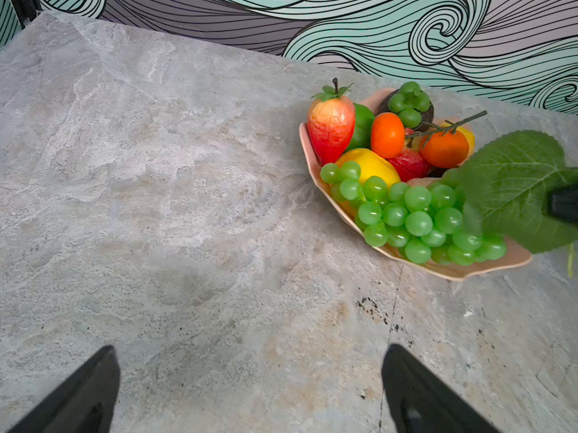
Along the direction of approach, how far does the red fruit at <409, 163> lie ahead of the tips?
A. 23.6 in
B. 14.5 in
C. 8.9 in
C. 8.9 in

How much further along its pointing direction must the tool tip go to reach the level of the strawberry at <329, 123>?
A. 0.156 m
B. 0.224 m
B. 0.224 m

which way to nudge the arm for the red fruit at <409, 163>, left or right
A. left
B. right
B. right

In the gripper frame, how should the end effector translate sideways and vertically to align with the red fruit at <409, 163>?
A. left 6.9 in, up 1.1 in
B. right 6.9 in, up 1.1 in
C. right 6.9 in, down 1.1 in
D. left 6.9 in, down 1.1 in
C. right 6.9 in, down 1.1 in

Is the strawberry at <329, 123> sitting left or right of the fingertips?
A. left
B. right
B. right

